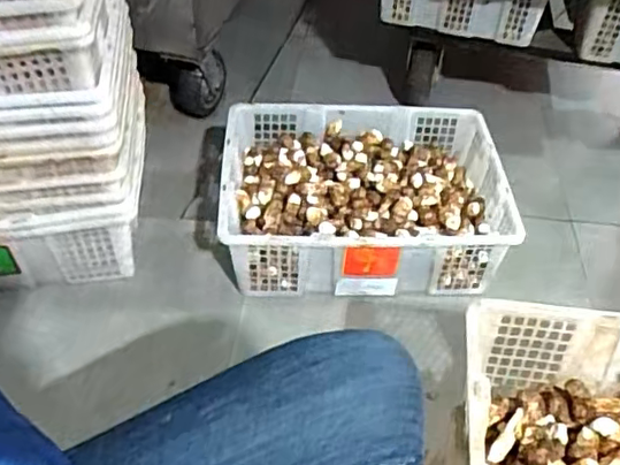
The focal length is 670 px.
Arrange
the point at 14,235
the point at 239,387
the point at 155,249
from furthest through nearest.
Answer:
the point at 155,249, the point at 14,235, the point at 239,387

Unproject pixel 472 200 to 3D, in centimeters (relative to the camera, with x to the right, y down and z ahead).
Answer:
(28.8, -5.6, 116.8)

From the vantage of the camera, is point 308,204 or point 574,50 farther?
point 574,50

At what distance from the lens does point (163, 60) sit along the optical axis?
150.7 cm

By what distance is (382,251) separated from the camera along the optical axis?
1.05 meters

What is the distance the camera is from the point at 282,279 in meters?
1.12

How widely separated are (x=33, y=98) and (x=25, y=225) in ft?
0.72

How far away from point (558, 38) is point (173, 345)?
909 millimetres

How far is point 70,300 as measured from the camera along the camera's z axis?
1.16 metres

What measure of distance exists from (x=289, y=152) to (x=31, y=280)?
485 millimetres

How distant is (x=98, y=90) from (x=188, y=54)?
566mm

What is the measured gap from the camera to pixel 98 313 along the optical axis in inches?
45.11

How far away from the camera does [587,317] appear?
0.72m

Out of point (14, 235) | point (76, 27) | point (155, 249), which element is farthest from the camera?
point (155, 249)

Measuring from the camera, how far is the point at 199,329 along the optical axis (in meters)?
1.12

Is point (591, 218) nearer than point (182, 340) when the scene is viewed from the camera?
No

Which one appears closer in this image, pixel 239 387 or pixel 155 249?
pixel 239 387

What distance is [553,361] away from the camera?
768 mm

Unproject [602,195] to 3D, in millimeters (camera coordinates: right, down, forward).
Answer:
(584, -74, 1293)

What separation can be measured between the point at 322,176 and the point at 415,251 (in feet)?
0.81

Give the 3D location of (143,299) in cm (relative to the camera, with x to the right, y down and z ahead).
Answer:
(-27.7, 11.1, 115.8)

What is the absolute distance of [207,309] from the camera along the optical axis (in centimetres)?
114.3

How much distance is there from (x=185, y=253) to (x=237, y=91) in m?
0.82
